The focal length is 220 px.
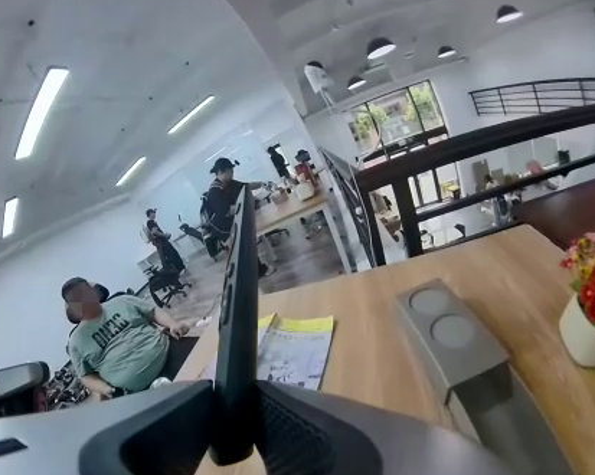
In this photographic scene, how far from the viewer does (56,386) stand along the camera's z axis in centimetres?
155.7

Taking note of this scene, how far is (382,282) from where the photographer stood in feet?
2.109

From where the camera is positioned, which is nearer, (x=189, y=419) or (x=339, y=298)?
(x=189, y=419)

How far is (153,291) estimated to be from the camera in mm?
3057

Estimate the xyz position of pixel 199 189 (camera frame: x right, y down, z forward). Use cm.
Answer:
(-241.9, -130.8, 516.2)

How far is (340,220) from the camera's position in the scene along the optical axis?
129.89 inches

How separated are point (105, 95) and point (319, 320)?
434.5 centimetres

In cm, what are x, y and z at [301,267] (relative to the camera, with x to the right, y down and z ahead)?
(5.8, 35.2, 264.7)

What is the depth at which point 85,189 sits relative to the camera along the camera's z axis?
12.891 feet

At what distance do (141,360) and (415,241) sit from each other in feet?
4.675

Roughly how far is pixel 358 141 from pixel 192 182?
15.026 ft

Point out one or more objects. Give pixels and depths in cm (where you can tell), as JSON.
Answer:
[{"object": "remote control", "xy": [236, 302], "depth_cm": 10.1}, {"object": "grey box", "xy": [479, 367]}]

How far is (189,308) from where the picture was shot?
2.818 m

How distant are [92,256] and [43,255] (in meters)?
1.212

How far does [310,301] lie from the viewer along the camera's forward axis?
693 millimetres

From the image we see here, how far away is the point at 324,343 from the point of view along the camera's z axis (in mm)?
508

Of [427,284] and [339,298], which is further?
[339,298]

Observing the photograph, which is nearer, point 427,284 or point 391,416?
point 391,416
